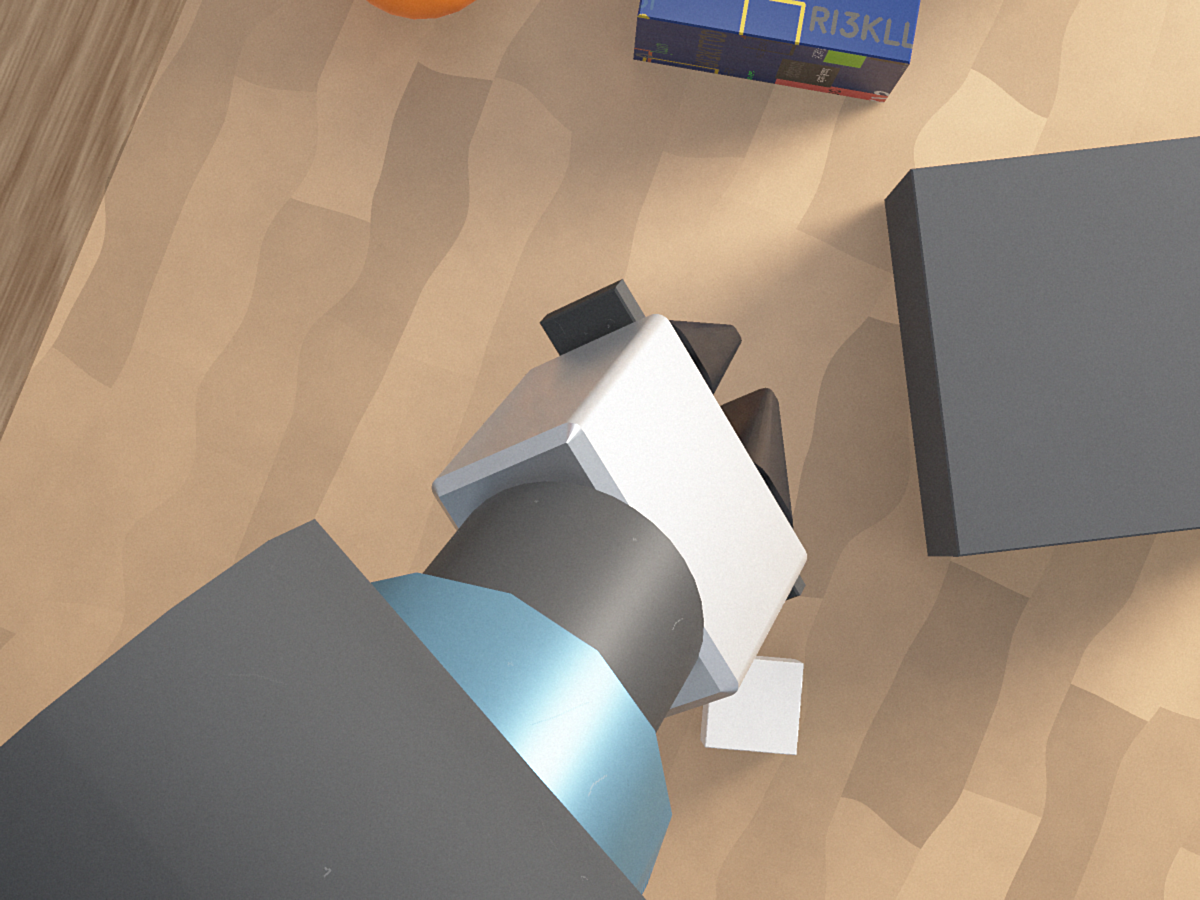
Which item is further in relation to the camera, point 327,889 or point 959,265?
point 959,265

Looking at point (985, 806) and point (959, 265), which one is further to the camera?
point (985, 806)

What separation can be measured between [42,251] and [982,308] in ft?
3.812

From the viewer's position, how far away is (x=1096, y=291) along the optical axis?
83.1cm

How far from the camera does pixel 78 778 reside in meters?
0.308

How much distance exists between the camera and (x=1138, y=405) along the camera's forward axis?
0.829 metres

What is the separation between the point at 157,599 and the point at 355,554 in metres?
0.084

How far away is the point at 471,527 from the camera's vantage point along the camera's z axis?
447 mm

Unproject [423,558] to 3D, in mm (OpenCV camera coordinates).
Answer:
(-73, 45, 900)

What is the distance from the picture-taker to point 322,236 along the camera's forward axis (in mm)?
906

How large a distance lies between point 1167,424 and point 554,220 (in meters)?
0.263

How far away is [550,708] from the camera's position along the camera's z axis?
37.7 cm

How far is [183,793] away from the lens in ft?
1.022

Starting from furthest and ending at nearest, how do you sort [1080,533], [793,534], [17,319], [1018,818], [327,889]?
[17,319] > [1018,818] > [1080,533] > [793,534] > [327,889]

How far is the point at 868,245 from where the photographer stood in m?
0.907

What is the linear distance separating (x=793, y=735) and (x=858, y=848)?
0.068 m

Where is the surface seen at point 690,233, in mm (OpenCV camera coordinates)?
(38, -90, 907)
